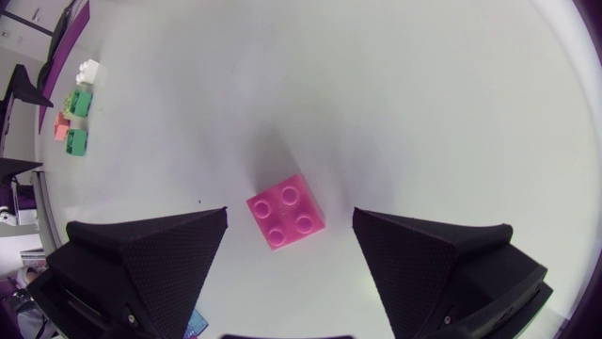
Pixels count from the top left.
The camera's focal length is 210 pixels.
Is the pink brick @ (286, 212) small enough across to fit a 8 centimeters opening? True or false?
True.
